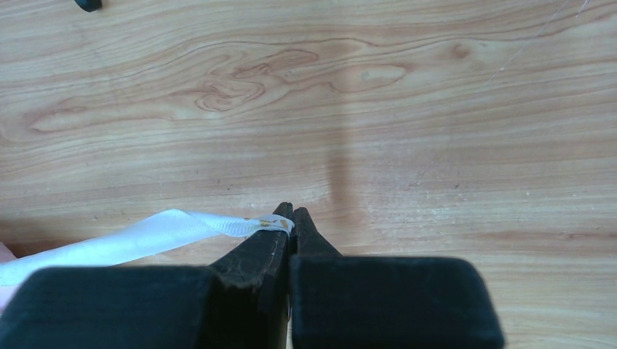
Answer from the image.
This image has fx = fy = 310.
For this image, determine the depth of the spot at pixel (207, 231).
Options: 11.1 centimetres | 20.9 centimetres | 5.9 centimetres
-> 20.9 centimetres
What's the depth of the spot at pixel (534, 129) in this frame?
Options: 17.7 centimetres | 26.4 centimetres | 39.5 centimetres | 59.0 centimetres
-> 17.7 centimetres
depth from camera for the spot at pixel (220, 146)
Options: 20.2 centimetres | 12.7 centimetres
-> 20.2 centimetres
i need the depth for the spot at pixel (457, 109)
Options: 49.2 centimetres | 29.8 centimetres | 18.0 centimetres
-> 18.0 centimetres
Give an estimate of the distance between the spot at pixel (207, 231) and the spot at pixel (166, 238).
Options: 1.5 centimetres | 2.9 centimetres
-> 2.9 centimetres
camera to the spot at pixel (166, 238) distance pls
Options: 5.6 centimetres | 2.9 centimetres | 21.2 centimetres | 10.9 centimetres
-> 21.2 centimetres
